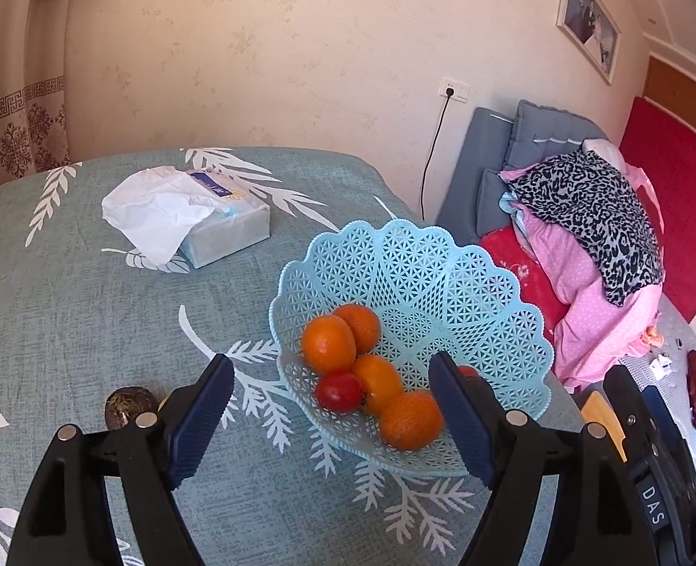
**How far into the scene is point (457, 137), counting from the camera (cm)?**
132.5

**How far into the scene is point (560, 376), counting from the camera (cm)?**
98.5

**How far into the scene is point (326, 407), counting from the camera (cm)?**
16.6

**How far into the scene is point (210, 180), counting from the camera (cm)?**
28.9

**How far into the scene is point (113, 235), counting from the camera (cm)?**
26.4

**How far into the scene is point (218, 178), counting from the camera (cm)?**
30.2

